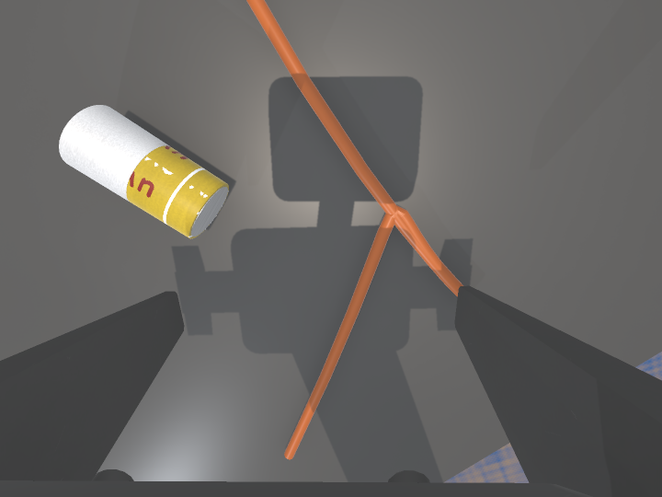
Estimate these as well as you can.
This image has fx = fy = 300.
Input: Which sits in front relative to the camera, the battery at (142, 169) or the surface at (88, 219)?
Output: battery at (142, 169)
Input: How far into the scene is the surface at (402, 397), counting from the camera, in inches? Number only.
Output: 6.2
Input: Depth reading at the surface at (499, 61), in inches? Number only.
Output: 4.5
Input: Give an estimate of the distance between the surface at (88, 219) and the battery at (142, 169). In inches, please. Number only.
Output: 2.2
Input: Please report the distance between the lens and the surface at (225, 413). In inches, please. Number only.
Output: 6.4
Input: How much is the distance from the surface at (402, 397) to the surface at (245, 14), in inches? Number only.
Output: 7.3
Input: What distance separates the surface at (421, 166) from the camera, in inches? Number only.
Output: 4.9
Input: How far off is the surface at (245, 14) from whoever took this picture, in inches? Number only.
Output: 4.4
